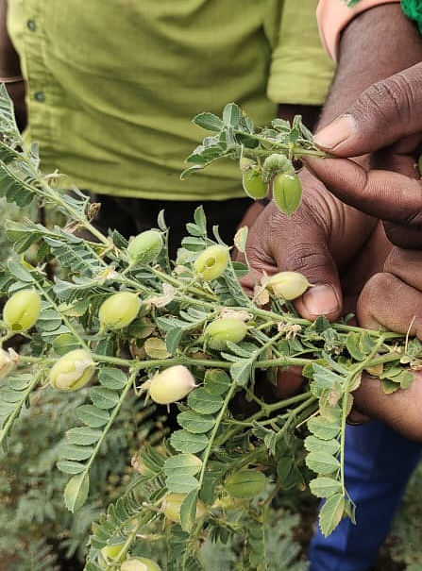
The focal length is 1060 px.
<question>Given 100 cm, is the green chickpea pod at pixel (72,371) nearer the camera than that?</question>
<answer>Yep.</answer>
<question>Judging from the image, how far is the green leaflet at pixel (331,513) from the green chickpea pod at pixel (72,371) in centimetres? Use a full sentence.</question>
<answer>The distance from the green leaflet at pixel (331,513) to the green chickpea pod at pixel (72,371) is 13.2 cm.</answer>
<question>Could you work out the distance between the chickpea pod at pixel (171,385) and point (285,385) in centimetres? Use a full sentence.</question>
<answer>The distance from the chickpea pod at pixel (171,385) to point (285,385) is 10.8 cm.</answer>
